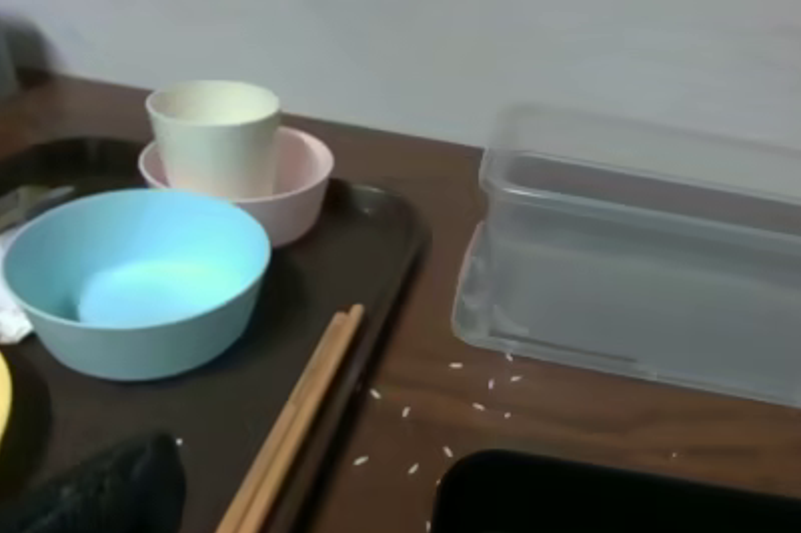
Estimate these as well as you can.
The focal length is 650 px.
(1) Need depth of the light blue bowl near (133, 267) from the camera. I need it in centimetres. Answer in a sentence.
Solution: Relative to the camera, the light blue bowl near (133, 267) sits at a depth of 35.9 centimetres.
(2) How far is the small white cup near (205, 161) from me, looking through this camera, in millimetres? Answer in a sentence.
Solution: The distance from the camera to the small white cup near (205, 161) is 374 millimetres.
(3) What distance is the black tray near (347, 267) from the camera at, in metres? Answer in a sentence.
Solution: Along the camera's viewing axis, the black tray near (347, 267) is 0.416 metres out.
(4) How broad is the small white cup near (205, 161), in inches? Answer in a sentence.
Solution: The breadth of the small white cup near (205, 161) is about 2.5 inches.
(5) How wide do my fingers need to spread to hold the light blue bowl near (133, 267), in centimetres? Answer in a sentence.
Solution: The real-world width of the light blue bowl near (133, 267) is close to 11.0 centimetres.
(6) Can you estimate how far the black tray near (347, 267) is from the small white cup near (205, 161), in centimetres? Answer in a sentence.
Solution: distance from the small white cup near (205, 161) to the black tray near (347, 267) is roughly 10.5 centimetres
